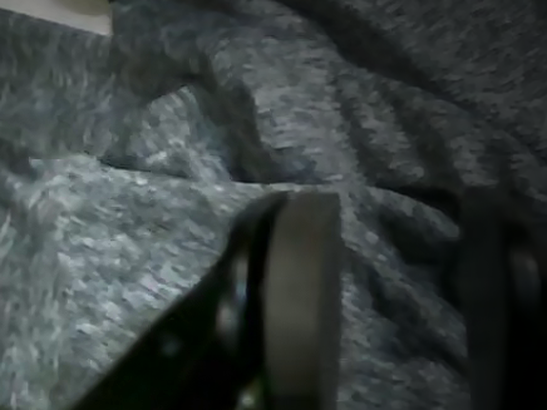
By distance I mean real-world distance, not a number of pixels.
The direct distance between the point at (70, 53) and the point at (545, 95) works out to 5.6 inches.
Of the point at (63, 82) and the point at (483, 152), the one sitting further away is the point at (63, 82).
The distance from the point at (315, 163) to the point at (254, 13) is 2.4 inches.
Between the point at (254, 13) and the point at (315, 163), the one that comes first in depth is the point at (315, 163).
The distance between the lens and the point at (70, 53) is 8.8 inches.
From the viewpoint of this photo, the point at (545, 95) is 7.0 inches away.
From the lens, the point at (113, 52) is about 8.6 inches away.
